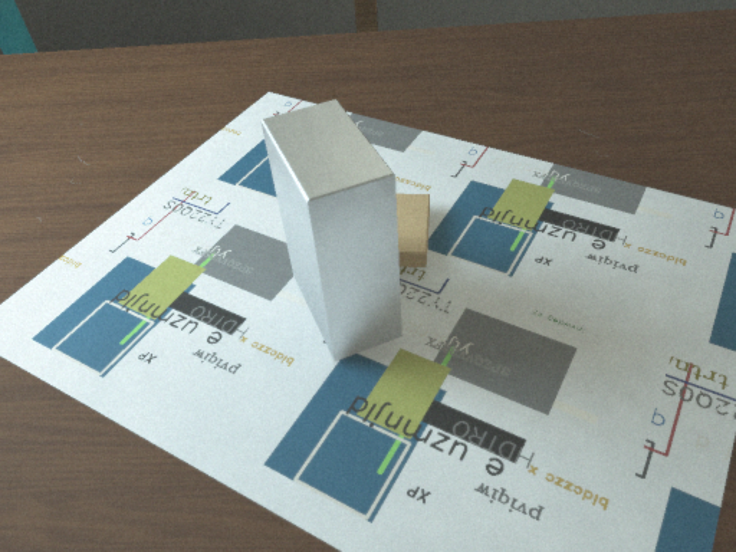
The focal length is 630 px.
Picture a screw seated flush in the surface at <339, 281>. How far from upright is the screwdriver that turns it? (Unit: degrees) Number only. 90
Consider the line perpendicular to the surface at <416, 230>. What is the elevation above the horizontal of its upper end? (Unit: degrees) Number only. 90
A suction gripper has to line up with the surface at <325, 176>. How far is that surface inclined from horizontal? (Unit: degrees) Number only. 0
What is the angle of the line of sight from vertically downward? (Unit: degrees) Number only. 45
